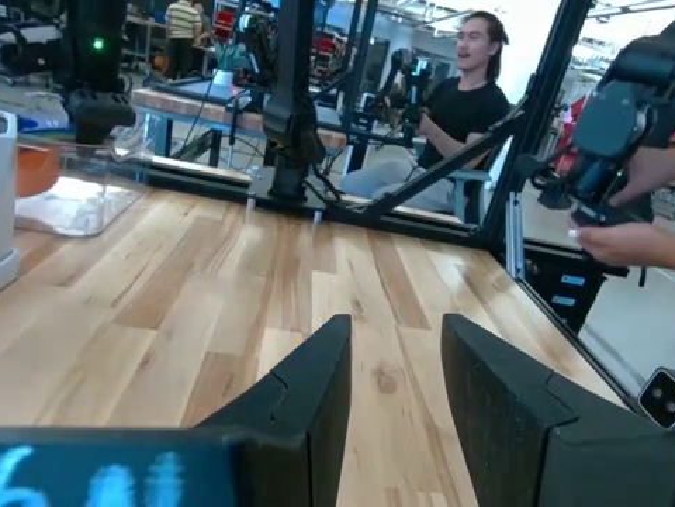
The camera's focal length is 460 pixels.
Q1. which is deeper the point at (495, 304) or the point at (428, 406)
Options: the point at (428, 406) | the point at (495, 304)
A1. the point at (495, 304)

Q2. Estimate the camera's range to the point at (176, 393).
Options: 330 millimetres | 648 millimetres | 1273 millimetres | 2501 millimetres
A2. 330 millimetres

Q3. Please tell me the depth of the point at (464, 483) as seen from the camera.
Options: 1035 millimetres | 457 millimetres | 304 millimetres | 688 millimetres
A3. 304 millimetres

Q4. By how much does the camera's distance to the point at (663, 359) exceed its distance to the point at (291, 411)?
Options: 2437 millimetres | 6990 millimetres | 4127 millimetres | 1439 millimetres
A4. 2437 millimetres

